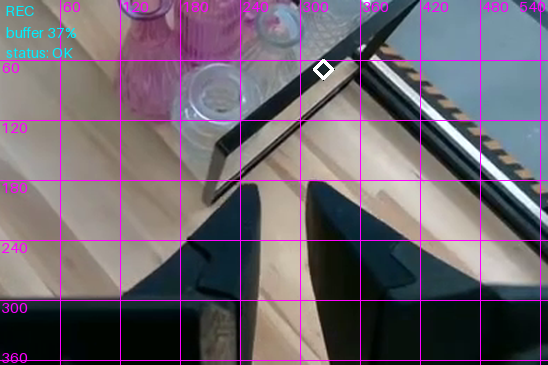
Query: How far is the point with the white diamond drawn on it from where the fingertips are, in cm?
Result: 20.0cm.
